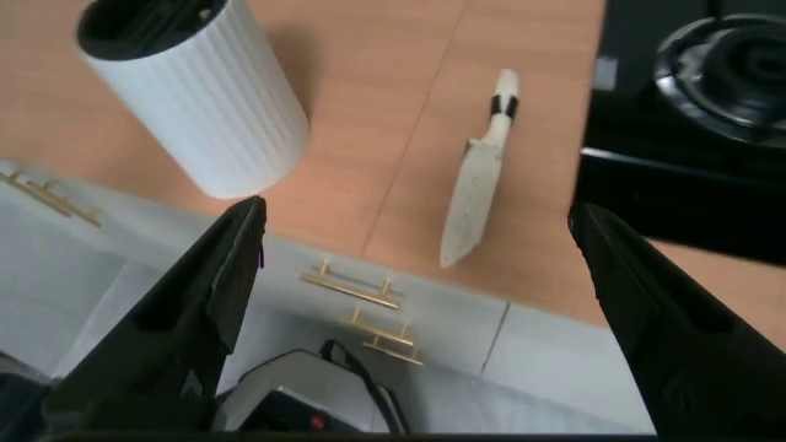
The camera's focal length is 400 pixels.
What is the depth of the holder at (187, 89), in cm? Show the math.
Real size ≈ 13.2 cm
Edge pixels: (146, 126), (258, 27)
Size in the image = √((258 - 146)² + (126 - 27)²) = 149 px
Distance from the camera = focal length × real size / size in the image = 400 × 13.2 / 149 = 35.4 cm
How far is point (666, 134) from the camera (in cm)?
44.0
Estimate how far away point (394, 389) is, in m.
1.102
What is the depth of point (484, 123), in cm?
48.4
